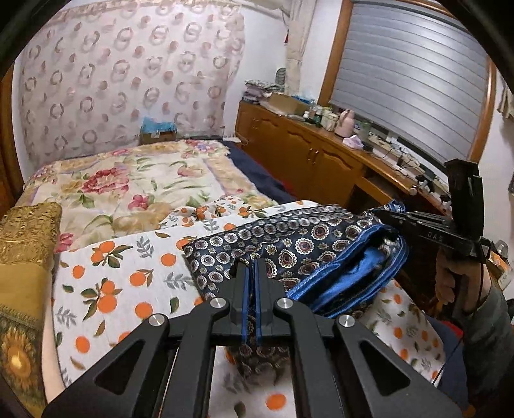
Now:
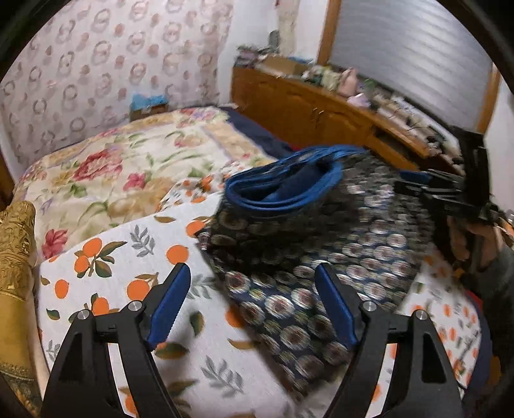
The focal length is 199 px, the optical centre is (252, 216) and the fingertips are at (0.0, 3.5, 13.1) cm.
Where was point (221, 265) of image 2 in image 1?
[196, 269]
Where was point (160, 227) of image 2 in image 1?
[159, 240]
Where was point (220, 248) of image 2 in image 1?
[197, 258]
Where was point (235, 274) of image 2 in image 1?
[204, 274]
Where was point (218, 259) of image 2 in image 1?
[195, 266]
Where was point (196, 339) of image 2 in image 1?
[171, 314]
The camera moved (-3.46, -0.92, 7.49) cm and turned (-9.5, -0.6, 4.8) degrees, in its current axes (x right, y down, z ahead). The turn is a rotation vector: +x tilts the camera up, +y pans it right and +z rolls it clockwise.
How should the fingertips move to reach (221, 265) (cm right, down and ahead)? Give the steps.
Same point in image 1: (196, 269)
Lens distortion: too large to triangulate
Depth by eye ≈ 14.5 cm
Right of the camera = (x - centre x) · depth / focal length = (221 - 252) · 14.5 / 199 = -2.3 cm
Down from the camera = (y - centre y) · depth / focal length = (265 - 216) · 14.5 / 199 = 3.6 cm
From the fingertips = (right, down, depth) - fingertips = (-2.3, 3.6, 14.5) - (0.0, 3.5, 13.1) = (-2.3, 0.1, 1.4) cm
Would the fingertips close on that exact spot? maybe
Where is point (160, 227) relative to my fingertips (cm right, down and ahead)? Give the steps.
Same point in image 1: (159, 240)
Lens distortion: too large to triangulate
Depth by eye ≈ 17.6 cm
Right of the camera ≈ -8.7 cm
Down from the camera ≈ 1.1 cm
From the fingertips = (right, down, depth) - fingertips = (-8.7, 1.1, 17.6) - (0.0, 3.5, 13.1) = (-8.7, -2.4, 4.5) cm
Would the fingertips close on that exact spot? no
